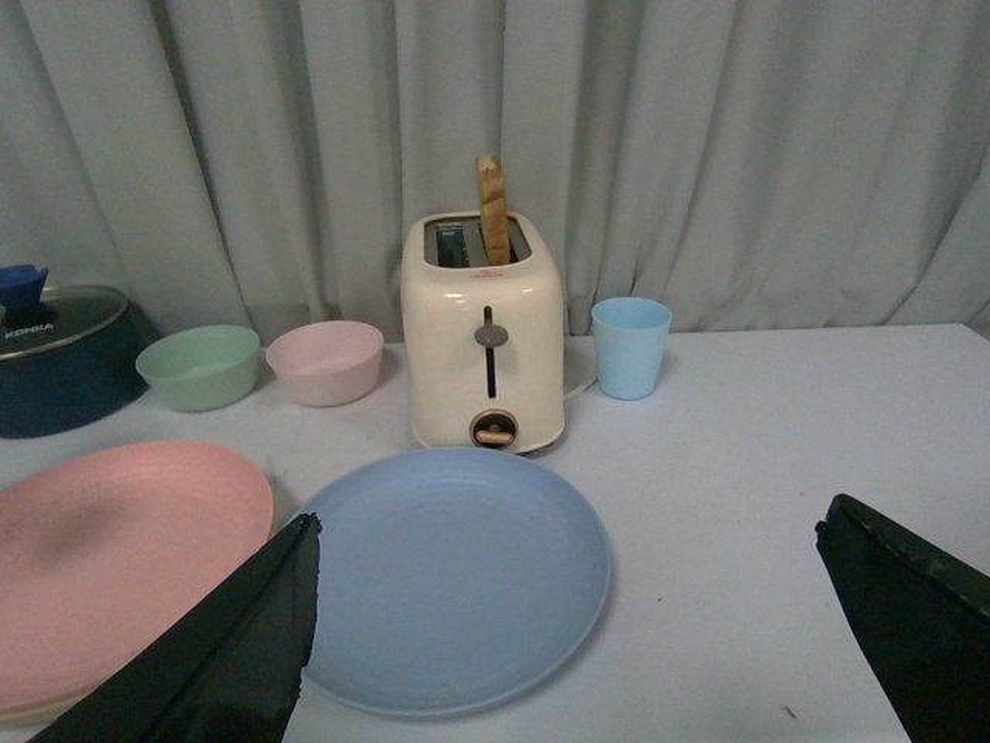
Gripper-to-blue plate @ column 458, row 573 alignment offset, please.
Left: 3.4 centimetres and down: 26.0 centimetres.
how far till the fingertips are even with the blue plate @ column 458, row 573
22.6 centimetres.
